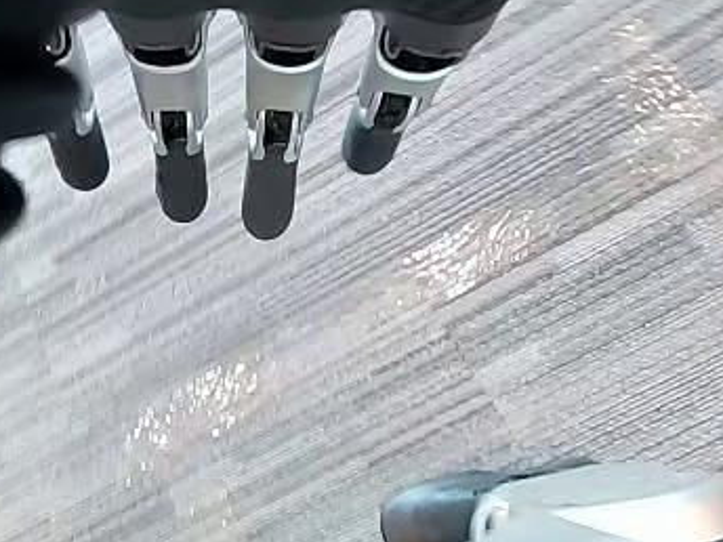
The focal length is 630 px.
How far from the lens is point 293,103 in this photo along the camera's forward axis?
0.14m

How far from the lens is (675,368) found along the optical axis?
54.3 centimetres

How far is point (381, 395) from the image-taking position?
0.56 meters

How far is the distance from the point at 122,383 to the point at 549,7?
1.744ft

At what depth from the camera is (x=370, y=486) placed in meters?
0.55

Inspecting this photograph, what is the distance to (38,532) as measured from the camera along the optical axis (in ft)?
1.90

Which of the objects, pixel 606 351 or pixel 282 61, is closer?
pixel 282 61

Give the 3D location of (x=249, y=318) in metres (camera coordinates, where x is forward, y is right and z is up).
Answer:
(0.587, -0.105, -0.044)

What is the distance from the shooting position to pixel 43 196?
25.35 inches

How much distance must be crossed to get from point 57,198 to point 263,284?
261mm

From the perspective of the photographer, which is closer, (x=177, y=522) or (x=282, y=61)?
(x=282, y=61)

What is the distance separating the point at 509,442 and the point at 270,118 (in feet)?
1.49

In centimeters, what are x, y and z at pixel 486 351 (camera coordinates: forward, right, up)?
(55.8, 9.8, -6.5)

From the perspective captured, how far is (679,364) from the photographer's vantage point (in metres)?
0.54

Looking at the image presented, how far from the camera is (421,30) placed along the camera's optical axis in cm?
10.4

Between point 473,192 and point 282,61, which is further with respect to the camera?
point 473,192

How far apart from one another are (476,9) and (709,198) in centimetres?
54.6

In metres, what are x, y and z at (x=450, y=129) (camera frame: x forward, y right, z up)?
(0.601, 0.078, 0.131)

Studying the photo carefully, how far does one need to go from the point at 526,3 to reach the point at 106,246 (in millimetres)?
468

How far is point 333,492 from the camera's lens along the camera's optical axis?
0.55m

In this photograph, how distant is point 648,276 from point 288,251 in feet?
0.95
